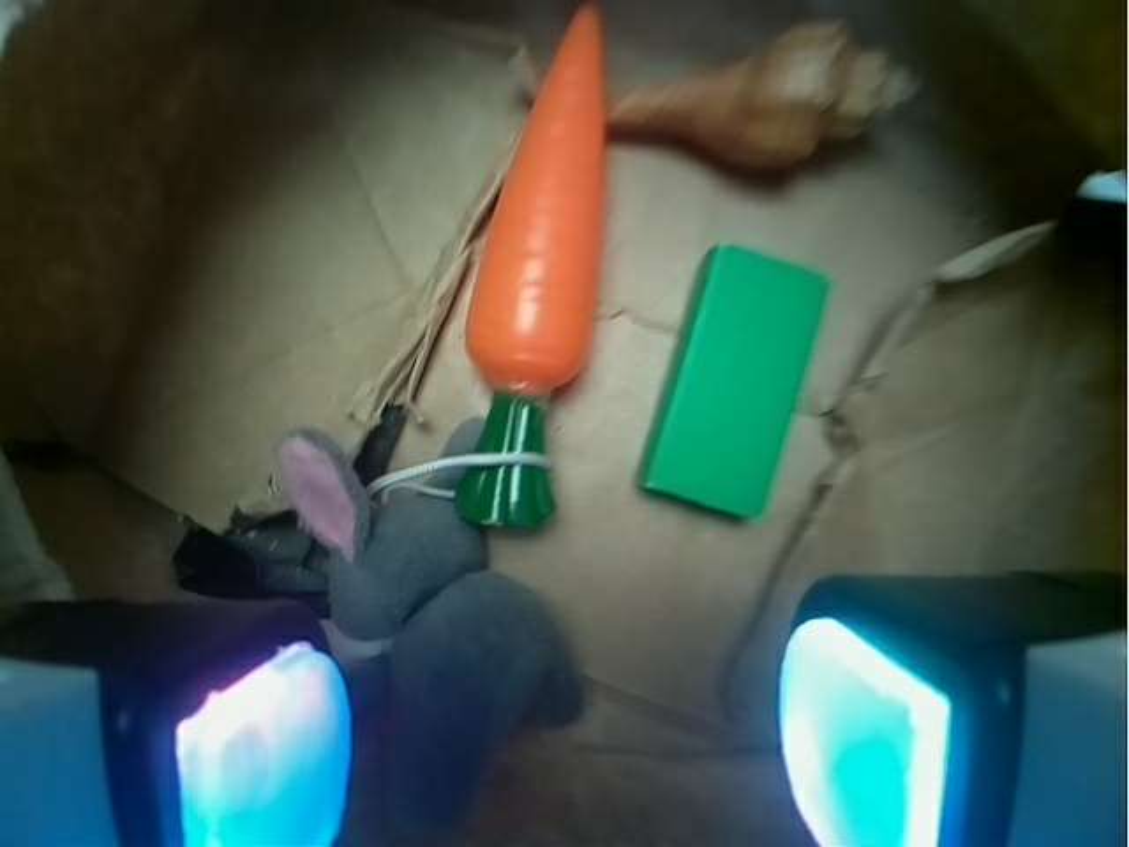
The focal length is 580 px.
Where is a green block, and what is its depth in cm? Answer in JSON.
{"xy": [736, 378], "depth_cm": 13.8}
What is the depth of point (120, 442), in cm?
15.9
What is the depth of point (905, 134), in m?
0.152
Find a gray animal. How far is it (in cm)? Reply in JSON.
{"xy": [433, 609], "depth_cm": 12.0}
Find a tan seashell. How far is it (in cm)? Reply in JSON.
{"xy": [759, 104], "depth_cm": 13.5}
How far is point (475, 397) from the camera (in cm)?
15.5
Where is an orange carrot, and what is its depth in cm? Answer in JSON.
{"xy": [544, 219], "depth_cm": 13.3}
